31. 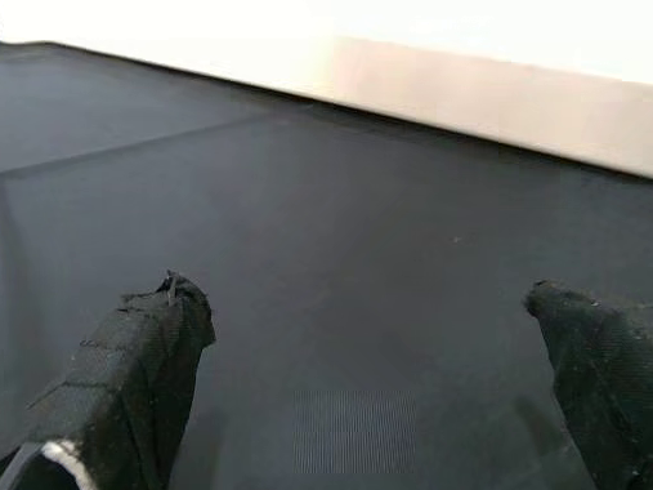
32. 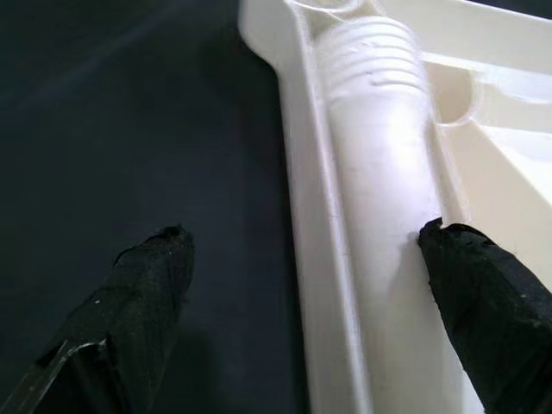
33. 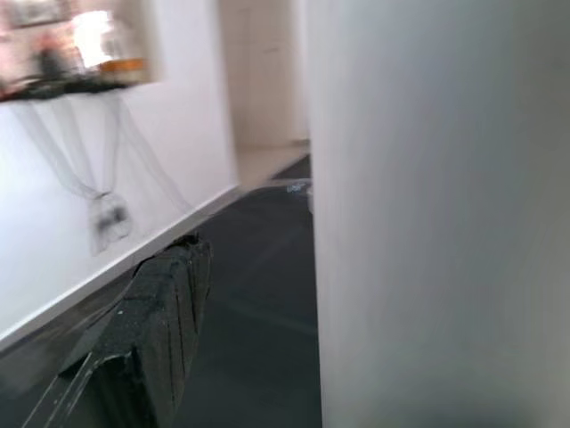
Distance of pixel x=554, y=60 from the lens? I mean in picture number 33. Around 61mm.
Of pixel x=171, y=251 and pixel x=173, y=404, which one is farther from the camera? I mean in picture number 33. Pixel x=171, y=251.
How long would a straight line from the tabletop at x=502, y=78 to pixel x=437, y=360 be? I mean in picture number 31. Around 142mm.
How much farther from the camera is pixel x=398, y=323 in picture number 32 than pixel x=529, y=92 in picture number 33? 34mm.
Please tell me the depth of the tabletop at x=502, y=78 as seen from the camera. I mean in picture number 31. Around 232mm.
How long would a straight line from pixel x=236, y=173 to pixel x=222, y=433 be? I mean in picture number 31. Around 137mm.
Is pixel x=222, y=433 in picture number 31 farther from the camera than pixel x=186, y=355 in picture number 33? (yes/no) Yes.
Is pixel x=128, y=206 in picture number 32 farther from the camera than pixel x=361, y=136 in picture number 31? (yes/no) No.
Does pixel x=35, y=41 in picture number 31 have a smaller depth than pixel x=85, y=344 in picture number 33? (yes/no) No.
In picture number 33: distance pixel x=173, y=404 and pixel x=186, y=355 Around 10mm.
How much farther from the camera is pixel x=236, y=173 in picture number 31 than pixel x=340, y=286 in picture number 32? 146mm.
